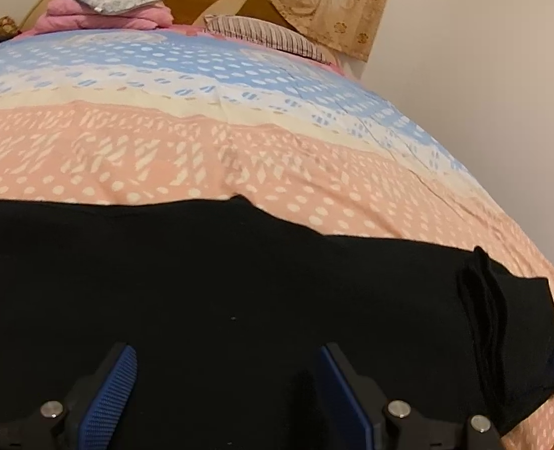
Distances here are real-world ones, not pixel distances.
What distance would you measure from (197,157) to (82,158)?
10.3cm

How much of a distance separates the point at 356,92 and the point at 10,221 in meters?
1.047

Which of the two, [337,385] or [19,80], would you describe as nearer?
[337,385]

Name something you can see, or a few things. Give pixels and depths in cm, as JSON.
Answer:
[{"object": "black pants", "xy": [182, 286], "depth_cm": 13.3}]

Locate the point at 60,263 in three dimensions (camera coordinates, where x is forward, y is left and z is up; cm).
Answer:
(12.2, 10.4, -1.6)

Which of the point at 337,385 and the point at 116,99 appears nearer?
the point at 337,385

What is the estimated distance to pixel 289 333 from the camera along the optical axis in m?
0.131

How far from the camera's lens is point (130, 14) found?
0.927m

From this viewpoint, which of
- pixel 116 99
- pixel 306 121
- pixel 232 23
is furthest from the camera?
pixel 232 23

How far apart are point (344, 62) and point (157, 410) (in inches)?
80.60

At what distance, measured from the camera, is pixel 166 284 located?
13.2cm

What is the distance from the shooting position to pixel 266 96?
497 mm

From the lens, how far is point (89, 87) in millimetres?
335

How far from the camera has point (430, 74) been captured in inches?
66.62

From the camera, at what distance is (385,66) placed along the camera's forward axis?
1.792m

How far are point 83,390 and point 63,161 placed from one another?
211 millimetres

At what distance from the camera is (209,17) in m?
1.335

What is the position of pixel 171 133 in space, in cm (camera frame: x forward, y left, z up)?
(29.2, 10.4, 9.6)
